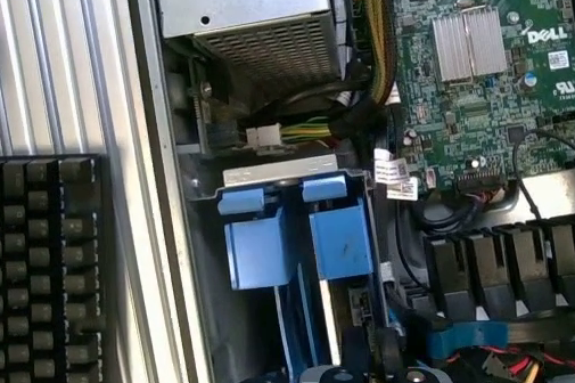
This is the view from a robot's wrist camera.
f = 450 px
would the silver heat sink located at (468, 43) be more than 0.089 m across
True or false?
false
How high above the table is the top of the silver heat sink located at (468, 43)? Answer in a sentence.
Measured up from the table, the highest point of the silver heat sink located at (468, 43) is at 0.028 m.
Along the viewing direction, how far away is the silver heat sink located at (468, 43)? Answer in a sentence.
In this image, the depth of the silver heat sink located at (468, 43) is roughly 0.290 m.
